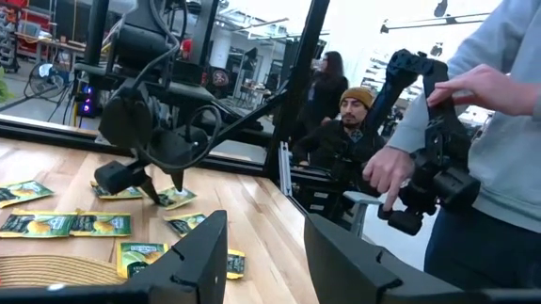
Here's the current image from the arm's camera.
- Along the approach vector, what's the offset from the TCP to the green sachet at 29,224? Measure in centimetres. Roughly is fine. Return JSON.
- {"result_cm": 25}
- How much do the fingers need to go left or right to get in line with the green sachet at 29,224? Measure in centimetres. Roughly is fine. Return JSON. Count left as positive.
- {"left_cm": 29}
